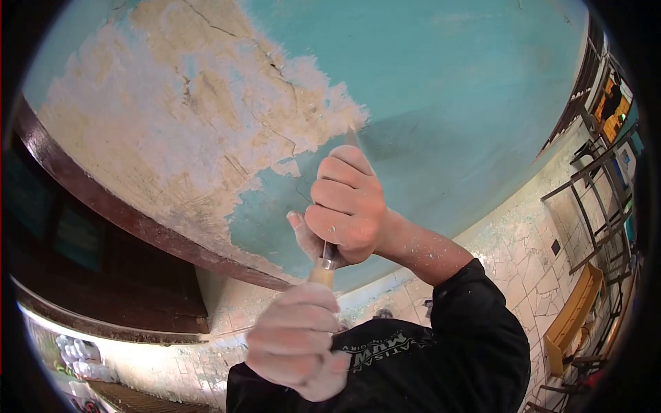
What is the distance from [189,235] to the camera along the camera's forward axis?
0.218 metres

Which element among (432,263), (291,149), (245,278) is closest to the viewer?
(291,149)

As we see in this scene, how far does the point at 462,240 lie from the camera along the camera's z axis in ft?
3.935

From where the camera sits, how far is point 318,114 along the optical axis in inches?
6.72

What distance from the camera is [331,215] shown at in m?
0.156

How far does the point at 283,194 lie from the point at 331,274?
0.115 metres

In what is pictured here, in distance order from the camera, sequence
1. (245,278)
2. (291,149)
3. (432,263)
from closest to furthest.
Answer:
(291,149), (432,263), (245,278)

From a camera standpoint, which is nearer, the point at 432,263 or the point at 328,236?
the point at 328,236

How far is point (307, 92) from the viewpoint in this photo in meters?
0.148

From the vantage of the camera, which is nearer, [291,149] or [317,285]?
[317,285]

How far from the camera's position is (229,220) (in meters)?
0.234

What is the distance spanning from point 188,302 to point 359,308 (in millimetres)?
1129

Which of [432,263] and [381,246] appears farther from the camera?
[432,263]

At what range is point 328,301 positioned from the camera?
0.452 ft

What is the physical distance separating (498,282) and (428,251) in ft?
4.802

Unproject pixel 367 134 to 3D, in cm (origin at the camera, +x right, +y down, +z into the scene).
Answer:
(4.3, -7.1, 21.1)

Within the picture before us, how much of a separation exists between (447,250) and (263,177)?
258 millimetres

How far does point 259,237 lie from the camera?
29.5 centimetres

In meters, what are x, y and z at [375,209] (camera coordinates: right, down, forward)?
(0.038, 0.005, 0.158)

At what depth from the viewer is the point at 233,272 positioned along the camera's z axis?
0.365 m

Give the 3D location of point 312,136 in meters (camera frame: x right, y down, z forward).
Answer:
(-0.013, -0.061, 0.188)

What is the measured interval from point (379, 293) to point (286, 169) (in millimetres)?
1244

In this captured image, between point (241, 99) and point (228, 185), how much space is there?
91mm
